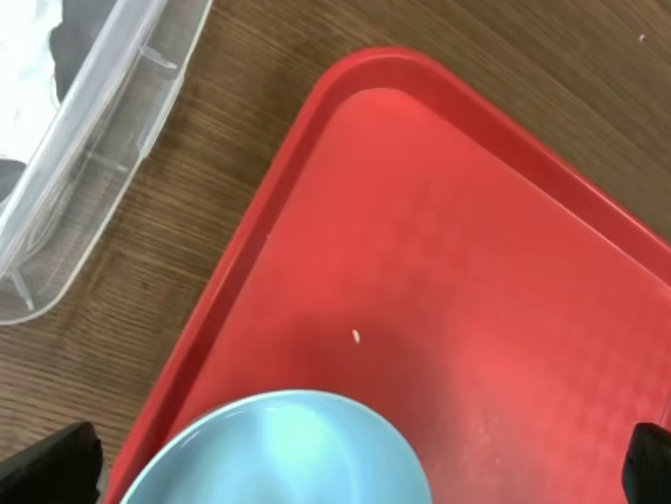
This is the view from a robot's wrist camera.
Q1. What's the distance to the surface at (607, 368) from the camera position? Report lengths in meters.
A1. 0.305 m

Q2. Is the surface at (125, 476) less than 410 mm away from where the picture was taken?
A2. yes

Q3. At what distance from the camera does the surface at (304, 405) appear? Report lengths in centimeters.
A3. 22.1 cm

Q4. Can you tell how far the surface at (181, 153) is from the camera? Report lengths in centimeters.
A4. 22.8 cm

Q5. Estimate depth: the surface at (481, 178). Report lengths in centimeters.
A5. 27.8 cm

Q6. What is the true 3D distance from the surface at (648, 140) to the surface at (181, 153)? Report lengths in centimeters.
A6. 28.3 cm

